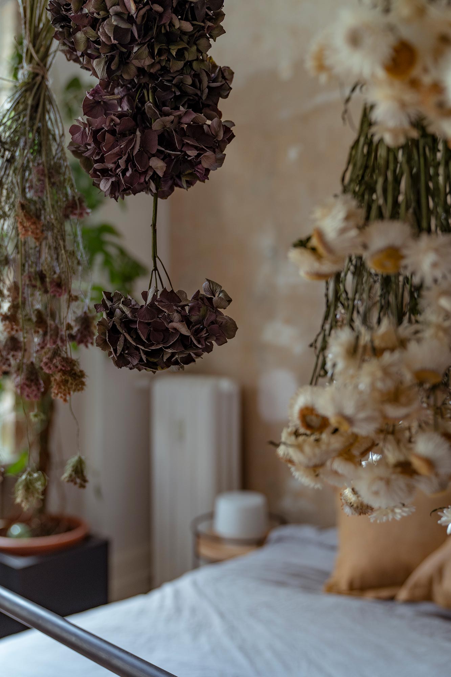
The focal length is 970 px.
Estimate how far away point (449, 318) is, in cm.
70.4
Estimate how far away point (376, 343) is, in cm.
71.6
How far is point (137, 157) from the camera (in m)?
0.89
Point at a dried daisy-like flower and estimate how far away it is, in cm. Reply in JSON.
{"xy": [383, 485], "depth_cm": 70.3}
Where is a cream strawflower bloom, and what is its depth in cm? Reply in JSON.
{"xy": [361, 43], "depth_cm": 66.1}
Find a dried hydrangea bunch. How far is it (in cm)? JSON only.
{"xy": [149, 140], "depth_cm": 88.3}
